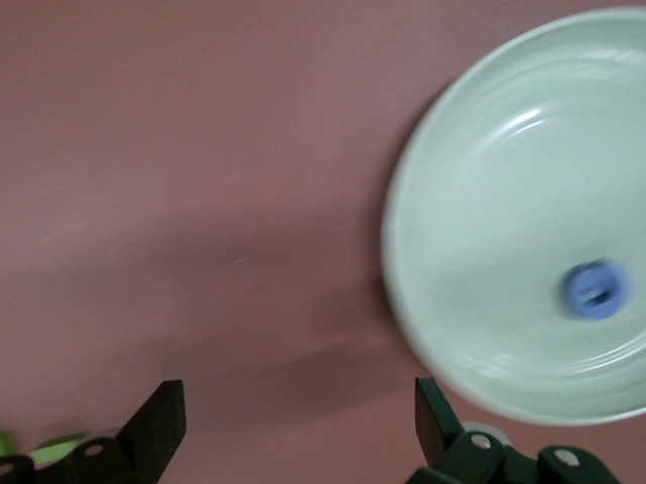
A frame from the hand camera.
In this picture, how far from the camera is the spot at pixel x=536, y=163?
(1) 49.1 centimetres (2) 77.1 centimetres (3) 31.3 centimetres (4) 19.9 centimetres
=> (4) 19.9 centimetres
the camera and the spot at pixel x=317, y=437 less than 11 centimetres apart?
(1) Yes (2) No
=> (2) No
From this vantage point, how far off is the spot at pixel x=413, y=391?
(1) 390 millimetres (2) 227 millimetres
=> (2) 227 millimetres
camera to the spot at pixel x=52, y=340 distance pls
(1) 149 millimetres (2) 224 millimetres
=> (2) 224 millimetres
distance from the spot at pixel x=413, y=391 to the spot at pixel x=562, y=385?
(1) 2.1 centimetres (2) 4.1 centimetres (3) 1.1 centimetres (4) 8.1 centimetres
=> (4) 8.1 centimetres
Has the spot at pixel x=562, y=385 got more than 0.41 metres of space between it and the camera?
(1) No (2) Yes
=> (1) No
